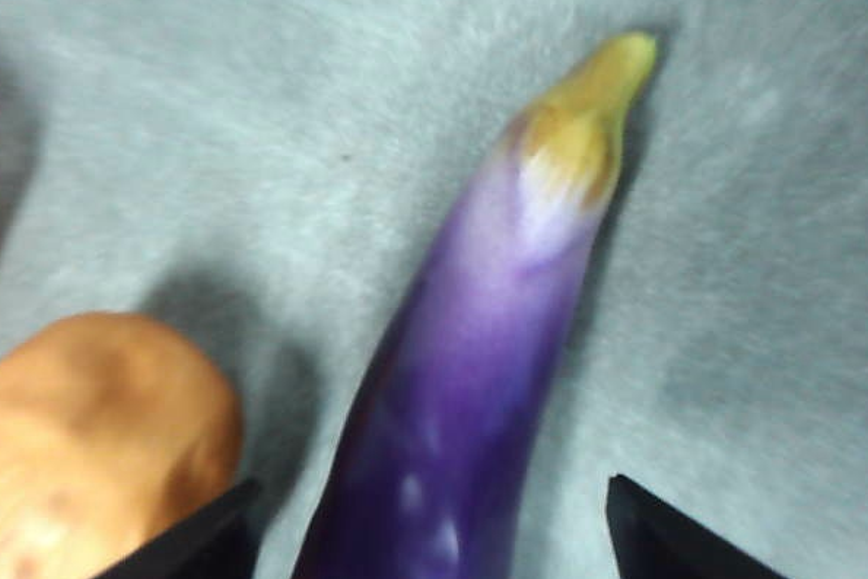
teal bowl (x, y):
No teal bowl visible.
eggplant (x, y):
[451, 416]
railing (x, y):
No railing in view.
